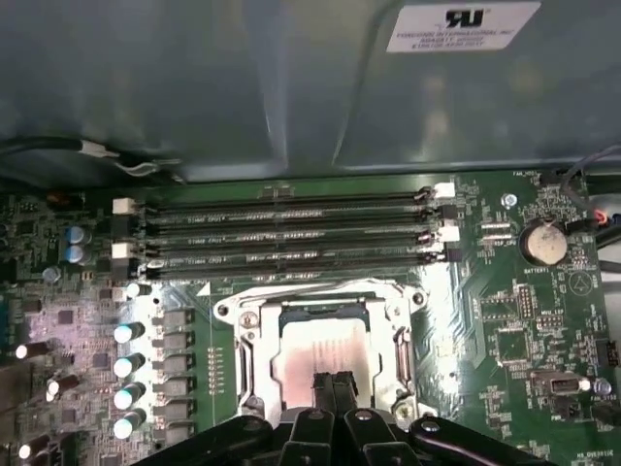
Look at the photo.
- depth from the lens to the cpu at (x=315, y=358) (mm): 178
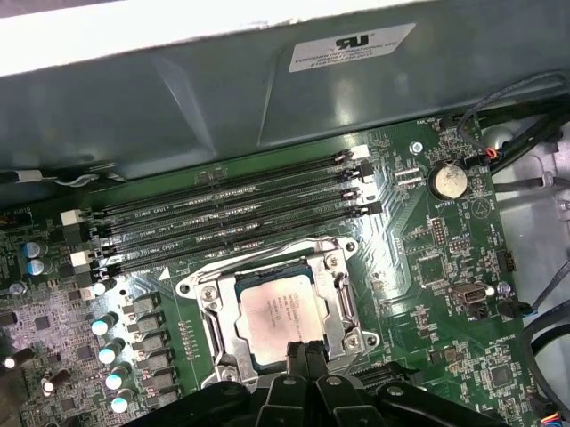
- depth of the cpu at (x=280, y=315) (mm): 191
